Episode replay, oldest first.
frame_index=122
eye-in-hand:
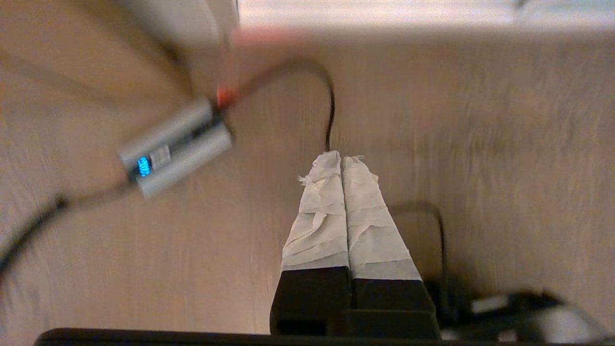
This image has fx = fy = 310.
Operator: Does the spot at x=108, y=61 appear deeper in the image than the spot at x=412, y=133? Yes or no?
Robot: no
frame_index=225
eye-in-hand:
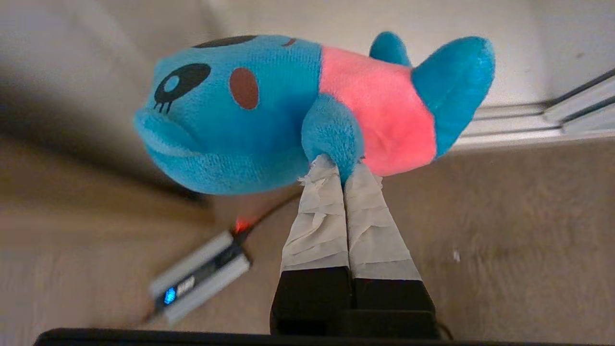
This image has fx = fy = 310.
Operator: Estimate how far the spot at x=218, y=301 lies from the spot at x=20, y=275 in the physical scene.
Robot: 499 millimeters
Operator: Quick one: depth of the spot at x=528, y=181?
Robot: 845 millimeters
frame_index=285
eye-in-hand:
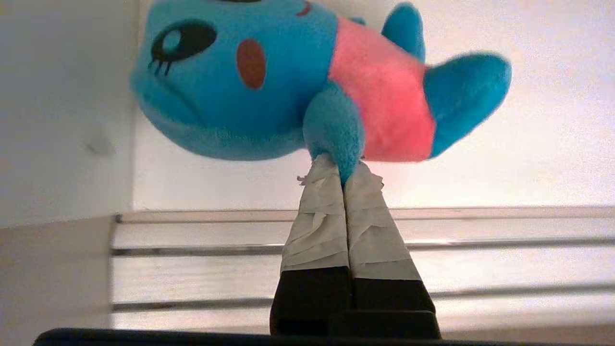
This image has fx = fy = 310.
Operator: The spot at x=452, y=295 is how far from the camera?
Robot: 274 millimeters
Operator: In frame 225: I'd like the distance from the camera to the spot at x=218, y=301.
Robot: 766 millimeters
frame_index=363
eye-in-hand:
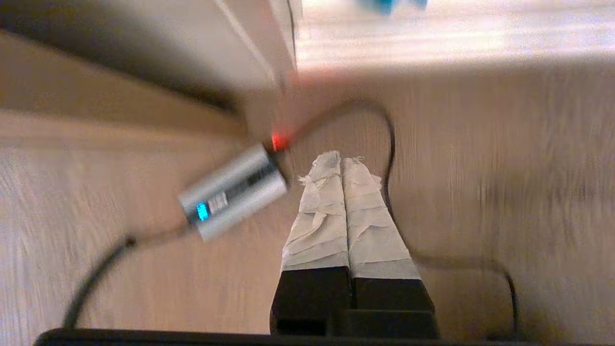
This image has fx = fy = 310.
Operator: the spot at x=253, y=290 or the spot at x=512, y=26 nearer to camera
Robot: the spot at x=512, y=26
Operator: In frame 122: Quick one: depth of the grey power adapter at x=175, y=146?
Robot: 661 millimeters
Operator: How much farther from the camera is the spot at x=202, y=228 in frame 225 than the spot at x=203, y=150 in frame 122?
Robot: 132 millimeters
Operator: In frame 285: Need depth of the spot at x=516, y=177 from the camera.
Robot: 276 millimeters
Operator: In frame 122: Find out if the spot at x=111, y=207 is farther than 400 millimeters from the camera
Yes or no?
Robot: yes
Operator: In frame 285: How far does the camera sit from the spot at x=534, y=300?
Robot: 282 millimeters
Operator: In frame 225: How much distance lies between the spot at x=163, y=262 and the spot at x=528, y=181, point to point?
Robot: 996 millimeters
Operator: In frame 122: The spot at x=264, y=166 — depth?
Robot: 728 millimeters
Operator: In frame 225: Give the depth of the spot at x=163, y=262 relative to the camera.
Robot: 778 millimeters
